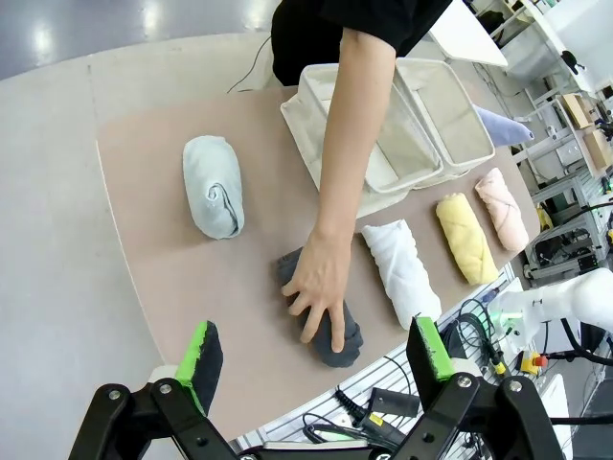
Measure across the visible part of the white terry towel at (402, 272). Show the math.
Actual size ≈ 8.2 cm
Endpoints: (382, 281), (422, 264)
Size in pixels = √((422 − 382)² + (281 − 264)²) = 43 px
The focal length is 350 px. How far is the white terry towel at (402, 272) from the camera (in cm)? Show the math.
Depth = focal length × actual size ÷ size in pixels = 350 × 8.2 ÷ 43 = 66.7 cm
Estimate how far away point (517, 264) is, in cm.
238.3
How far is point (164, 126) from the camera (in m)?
0.582
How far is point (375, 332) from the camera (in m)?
0.644
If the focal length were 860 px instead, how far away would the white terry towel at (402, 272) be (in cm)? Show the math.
Depth = focal length × actual size ÷ size in pixels = 860 × 8.2 ÷ 43 = 164.0 cm
